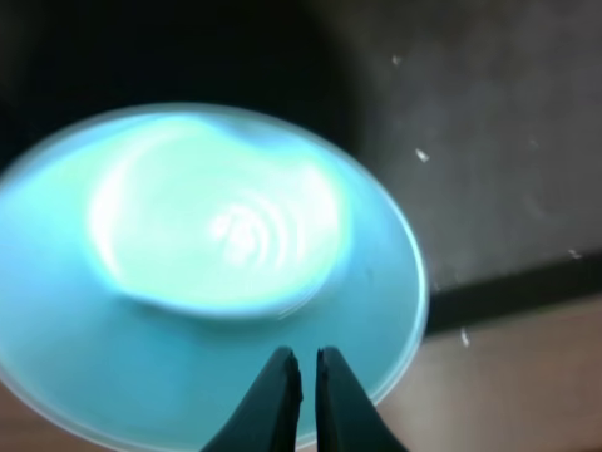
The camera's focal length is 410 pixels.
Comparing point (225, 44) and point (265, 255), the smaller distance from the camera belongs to point (225, 44).
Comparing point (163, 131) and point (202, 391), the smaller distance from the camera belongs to point (163, 131).
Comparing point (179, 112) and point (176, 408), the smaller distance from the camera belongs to point (179, 112).
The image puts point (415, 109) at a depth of 13.7 cm.
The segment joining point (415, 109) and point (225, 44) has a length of 6.5 cm.
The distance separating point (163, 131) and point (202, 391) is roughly 9.4 cm.
